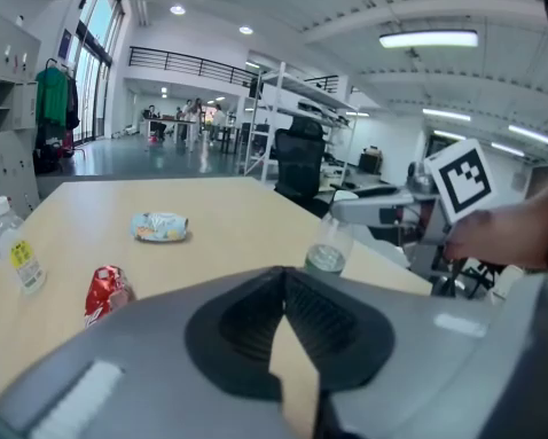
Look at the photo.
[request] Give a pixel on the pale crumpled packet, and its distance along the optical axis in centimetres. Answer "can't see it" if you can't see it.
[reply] 158,228, 37 centimeters
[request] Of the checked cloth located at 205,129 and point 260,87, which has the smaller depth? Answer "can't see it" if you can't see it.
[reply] can't see it
